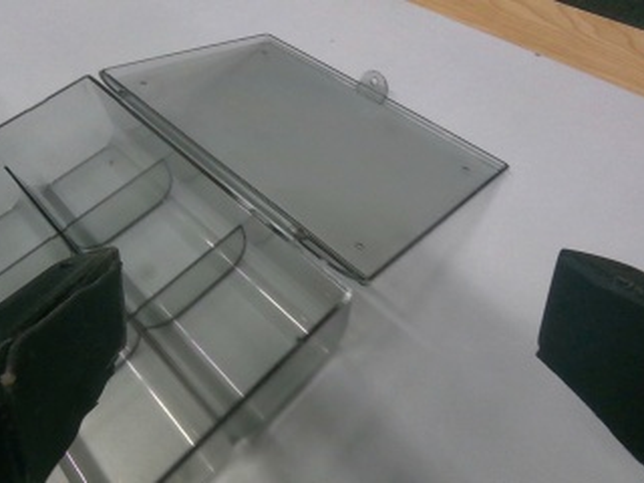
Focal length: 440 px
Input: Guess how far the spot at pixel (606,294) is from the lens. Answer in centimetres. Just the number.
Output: 7.6
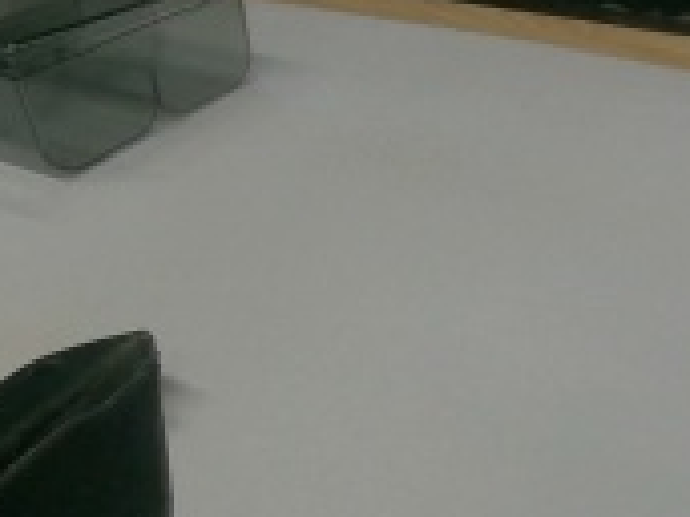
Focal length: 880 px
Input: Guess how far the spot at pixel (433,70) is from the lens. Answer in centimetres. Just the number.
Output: 44.0
